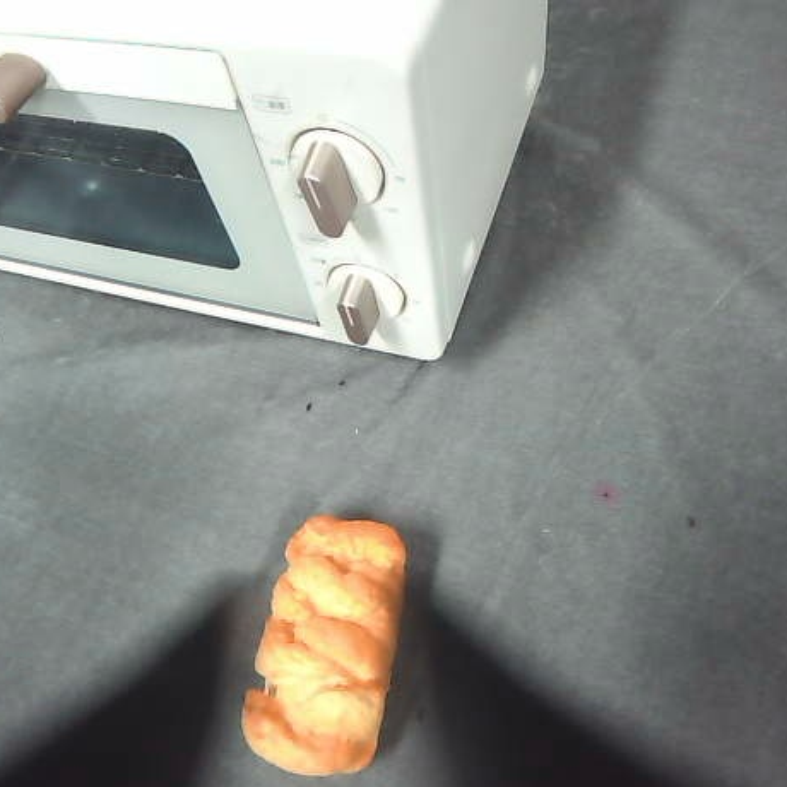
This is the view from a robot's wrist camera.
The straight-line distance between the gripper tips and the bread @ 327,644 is 20.8 centimeters.
